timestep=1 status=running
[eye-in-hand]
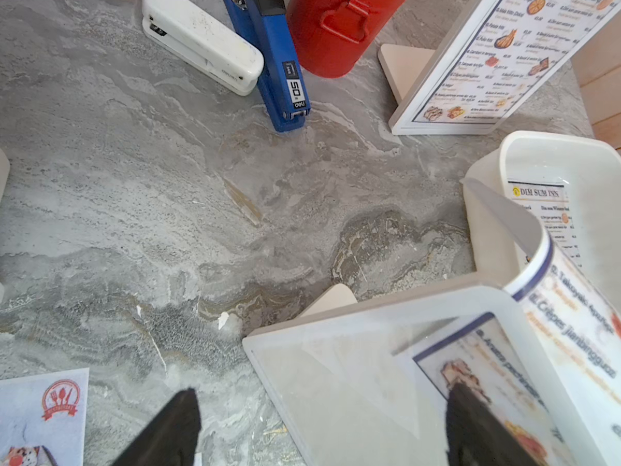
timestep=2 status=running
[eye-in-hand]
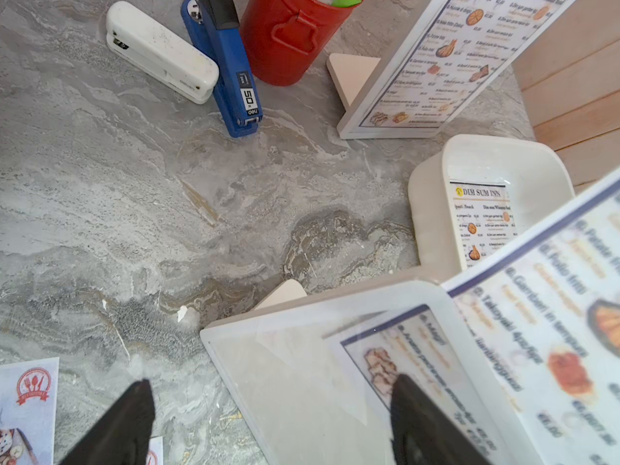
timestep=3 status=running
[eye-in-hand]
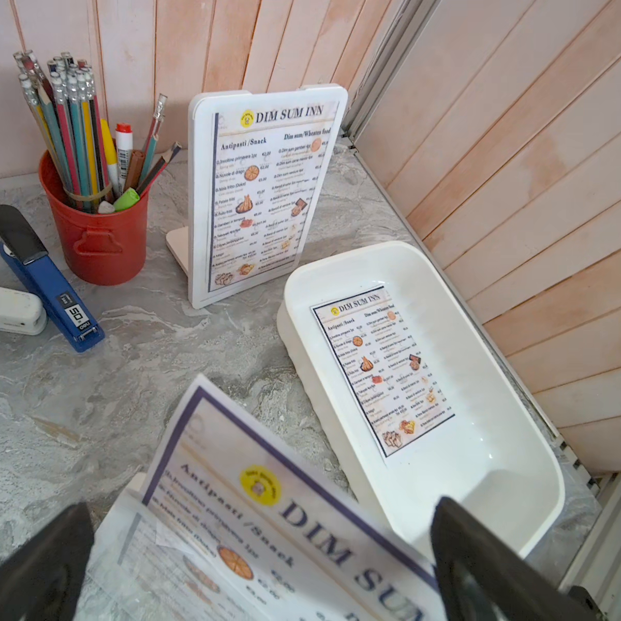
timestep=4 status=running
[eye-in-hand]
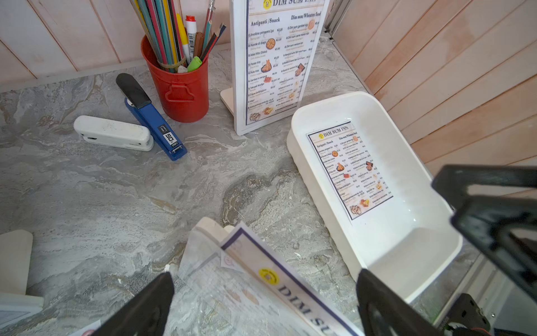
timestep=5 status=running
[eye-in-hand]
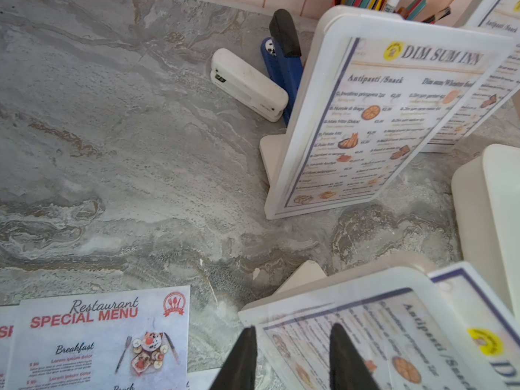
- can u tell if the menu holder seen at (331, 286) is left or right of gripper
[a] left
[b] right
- [b] right
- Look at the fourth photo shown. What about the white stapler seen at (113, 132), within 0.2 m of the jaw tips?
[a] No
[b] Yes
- [a] No
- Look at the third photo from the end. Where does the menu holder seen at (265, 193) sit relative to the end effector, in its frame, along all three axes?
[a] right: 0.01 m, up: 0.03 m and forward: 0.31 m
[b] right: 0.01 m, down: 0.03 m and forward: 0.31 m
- [a] right: 0.01 m, up: 0.03 m and forward: 0.31 m
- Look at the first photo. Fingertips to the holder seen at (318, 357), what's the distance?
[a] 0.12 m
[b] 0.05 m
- [a] 0.12 m
